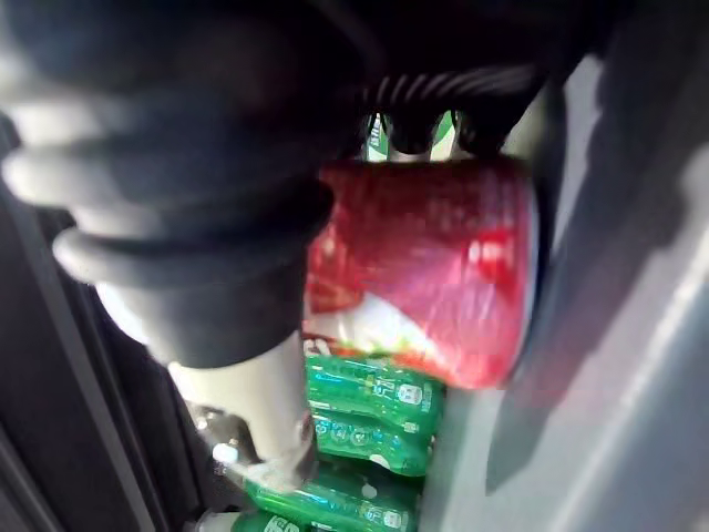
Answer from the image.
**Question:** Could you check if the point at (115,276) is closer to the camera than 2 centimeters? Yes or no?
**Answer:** no

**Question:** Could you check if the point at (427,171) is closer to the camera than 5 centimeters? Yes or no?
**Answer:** no

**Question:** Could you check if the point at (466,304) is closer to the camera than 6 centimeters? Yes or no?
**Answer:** no

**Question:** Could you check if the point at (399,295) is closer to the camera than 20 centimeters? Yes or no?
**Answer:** yes

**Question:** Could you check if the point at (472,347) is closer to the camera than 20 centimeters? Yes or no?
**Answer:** yes

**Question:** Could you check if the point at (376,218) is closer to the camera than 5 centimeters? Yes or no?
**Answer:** no

